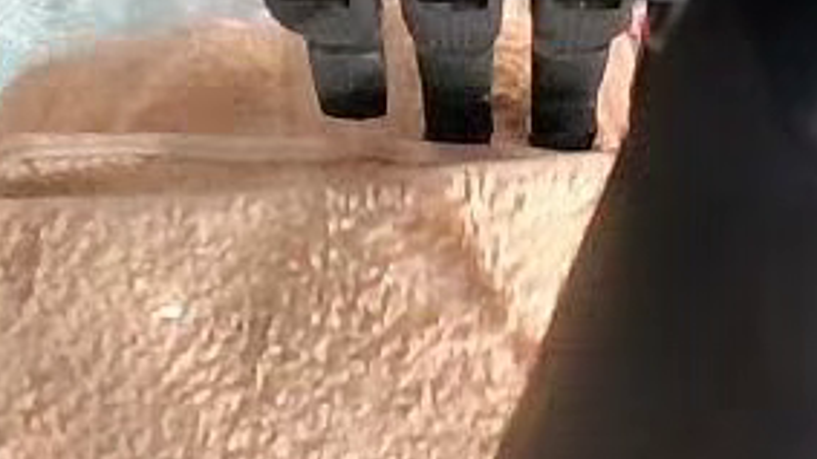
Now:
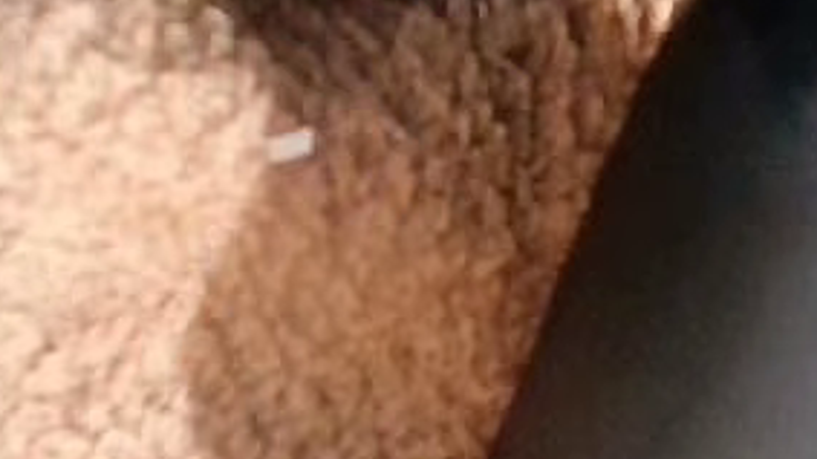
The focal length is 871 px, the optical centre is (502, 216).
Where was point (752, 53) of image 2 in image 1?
on the gripper
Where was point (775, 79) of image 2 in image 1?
on the gripper
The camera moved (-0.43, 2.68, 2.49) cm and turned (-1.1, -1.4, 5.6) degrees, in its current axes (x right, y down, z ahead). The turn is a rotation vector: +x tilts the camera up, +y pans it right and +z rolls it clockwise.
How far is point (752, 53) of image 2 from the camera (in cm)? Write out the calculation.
Same point in image 1: it moves with the camera, so can't triangulate
Depth: about 6.3 cm
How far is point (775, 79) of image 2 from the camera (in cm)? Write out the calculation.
Same point in image 1: it moves with the camera, so can't triangulate
Depth: about 6.1 cm
